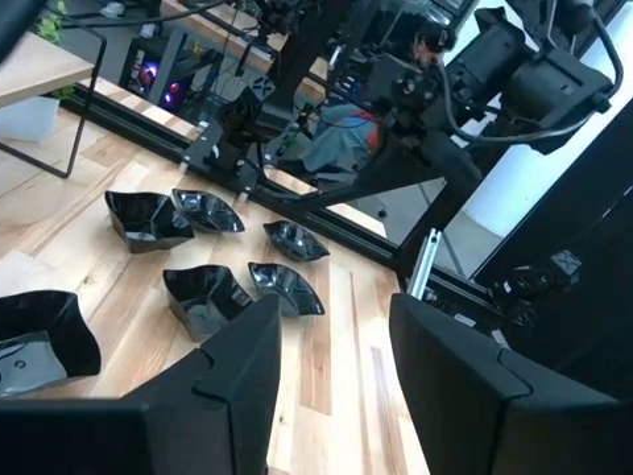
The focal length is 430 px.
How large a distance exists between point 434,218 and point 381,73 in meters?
0.36

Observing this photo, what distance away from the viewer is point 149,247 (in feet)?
1.58

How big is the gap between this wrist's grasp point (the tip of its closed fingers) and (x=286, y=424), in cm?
33.3

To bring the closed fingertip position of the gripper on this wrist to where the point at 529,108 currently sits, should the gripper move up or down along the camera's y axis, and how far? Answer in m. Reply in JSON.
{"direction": "up", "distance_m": 0.133}

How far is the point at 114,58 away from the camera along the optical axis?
2603 millimetres

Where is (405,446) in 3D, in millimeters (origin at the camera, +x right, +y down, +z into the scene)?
(95, 223, 455)

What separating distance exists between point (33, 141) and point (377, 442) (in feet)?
1.84

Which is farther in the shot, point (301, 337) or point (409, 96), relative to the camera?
point (301, 337)

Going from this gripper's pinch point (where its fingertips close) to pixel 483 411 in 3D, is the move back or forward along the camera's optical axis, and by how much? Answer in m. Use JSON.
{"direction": "back", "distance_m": 0.045}

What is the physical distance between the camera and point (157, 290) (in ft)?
1.49

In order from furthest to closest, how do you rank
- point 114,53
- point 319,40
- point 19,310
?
point 114,53
point 319,40
point 19,310

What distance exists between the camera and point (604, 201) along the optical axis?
2320 millimetres

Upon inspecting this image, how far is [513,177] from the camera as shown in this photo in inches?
139.23

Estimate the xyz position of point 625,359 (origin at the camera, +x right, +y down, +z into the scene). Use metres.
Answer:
(1.317, 0.521, 1.853)

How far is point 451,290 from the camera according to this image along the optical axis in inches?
31.57

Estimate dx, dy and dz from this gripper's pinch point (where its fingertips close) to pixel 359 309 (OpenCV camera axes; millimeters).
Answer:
(56, 84, 513)

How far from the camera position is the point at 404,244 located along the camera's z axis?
76.0cm

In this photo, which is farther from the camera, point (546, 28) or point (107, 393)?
point (546, 28)

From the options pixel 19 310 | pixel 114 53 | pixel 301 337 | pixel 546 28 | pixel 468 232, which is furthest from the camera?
pixel 468 232

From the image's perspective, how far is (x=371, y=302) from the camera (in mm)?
653

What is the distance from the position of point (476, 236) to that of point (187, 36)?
2716mm

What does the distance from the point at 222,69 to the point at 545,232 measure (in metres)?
2.25

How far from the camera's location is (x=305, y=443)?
393 millimetres

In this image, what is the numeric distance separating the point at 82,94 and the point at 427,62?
544 mm

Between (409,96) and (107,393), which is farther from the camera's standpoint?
(409,96)

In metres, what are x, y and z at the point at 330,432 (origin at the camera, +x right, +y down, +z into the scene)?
(0.013, 0.192, 0.419)

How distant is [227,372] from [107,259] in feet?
1.45
